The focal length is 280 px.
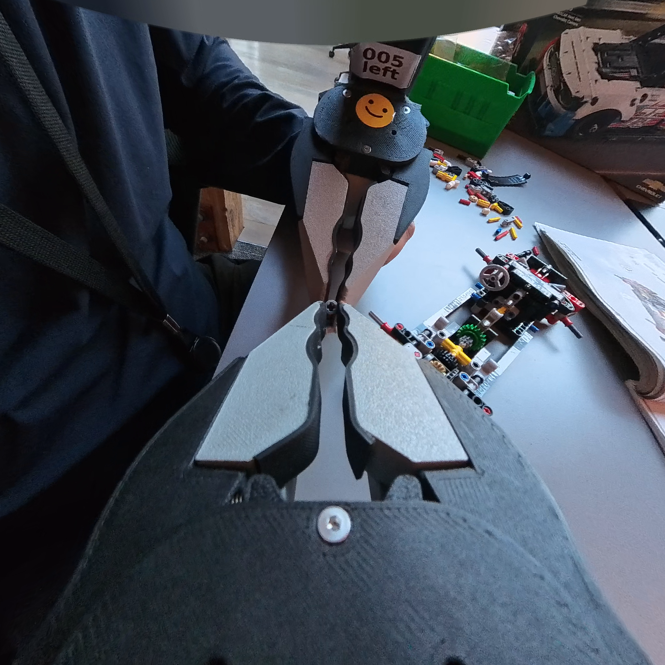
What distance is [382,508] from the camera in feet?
0.17

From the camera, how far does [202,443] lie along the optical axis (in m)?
0.07

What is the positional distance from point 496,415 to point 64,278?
0.979ft

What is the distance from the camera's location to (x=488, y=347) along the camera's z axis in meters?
0.25

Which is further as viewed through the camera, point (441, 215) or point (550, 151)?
point (550, 151)

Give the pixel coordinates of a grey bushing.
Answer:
(330, 306)

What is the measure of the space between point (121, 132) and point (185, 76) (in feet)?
0.53

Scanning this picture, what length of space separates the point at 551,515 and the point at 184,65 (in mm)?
409

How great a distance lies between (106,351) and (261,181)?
237mm

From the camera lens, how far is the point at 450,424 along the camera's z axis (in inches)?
2.88

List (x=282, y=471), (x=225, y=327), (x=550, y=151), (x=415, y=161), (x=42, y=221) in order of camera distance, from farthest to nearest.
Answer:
(x=550, y=151)
(x=225, y=327)
(x=415, y=161)
(x=42, y=221)
(x=282, y=471)

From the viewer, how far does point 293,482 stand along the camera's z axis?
16.1cm

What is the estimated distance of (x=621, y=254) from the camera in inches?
15.62

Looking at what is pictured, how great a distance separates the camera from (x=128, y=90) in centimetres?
18.0

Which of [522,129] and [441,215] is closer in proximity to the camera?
[441,215]

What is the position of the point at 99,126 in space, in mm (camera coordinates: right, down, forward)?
(-131, -115, 156)

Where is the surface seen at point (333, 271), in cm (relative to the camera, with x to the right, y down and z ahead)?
(0.1, -5.9, 27.1)

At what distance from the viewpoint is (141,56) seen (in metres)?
0.18
